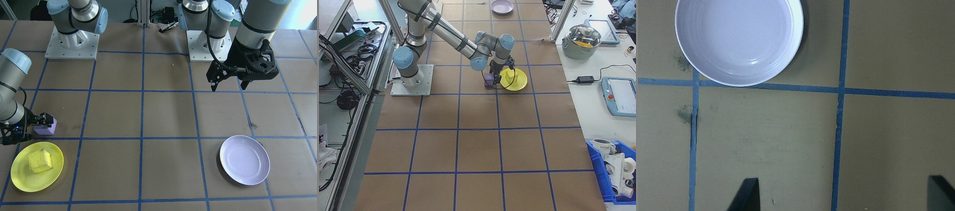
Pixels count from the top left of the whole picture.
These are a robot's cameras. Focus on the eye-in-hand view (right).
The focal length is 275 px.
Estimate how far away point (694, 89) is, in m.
0.45
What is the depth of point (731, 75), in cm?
44.2
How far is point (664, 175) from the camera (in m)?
0.46
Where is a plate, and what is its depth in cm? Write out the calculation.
Pixel: (738, 21)
Edge pixels: (675, 21), (803, 21)
Apparent size = 803 - 675 = 128 px
Physical size ≈ 19.9 cm
Distance from the camera = focal length · physical size / apparent size = 275 · 19.9 / 128 = 42.8 cm
